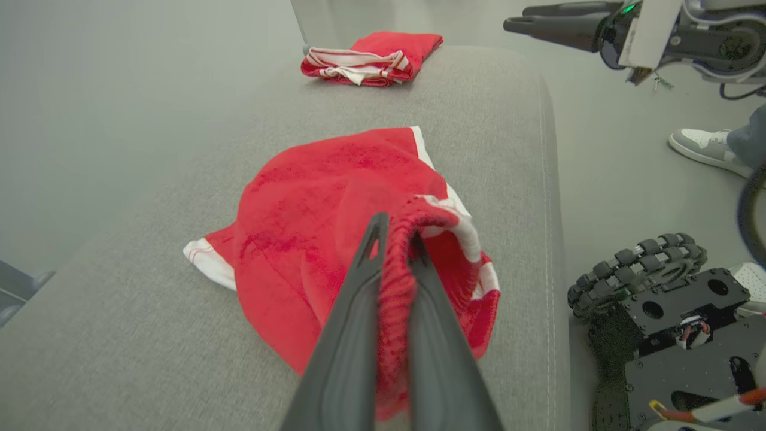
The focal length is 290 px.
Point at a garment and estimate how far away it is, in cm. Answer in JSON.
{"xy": [384, 58], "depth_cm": 40.3}
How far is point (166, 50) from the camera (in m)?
0.613
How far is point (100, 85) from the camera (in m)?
0.516
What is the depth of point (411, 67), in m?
0.391
